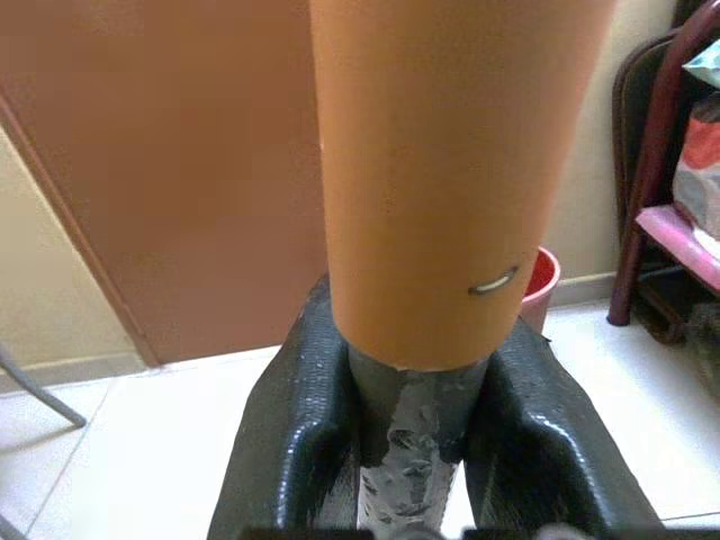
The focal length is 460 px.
- How far away does point (482, 385) sit from the point where this was shot, in inches?
- approx. 2.7 in
- So is the orange grip at (450, 170) further from the camera than 1 in, would you say? True or false?
- true
- From the camera's point of view, which is nearer: point (628, 43) or point (393, 79)?
- point (393, 79)
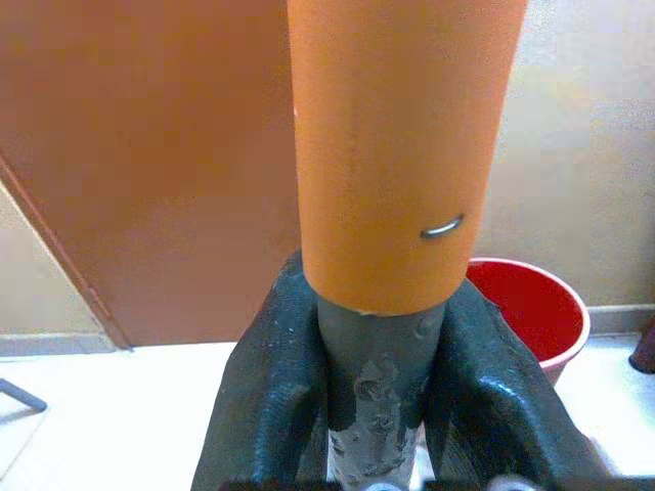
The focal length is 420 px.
- How far away does the broom at (381, 404) sit from the point where this was shot, in inches?
- approx. 2.7 in
- So is point (129, 332) further from the camera than 100 in, would you say? True or false?
- false
